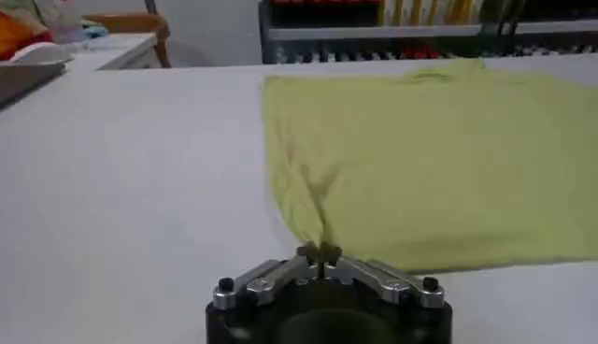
What is the depth value of point x=100, y=146? Round it. Don't use digits.

Fifteen inches.

Is point x=165, y=218 farther from the camera than point x=165, y=121?

Nope.

So how far away from us is point x=469, y=14 in this picture? Round it. Don't use digits.

Fifty inches.

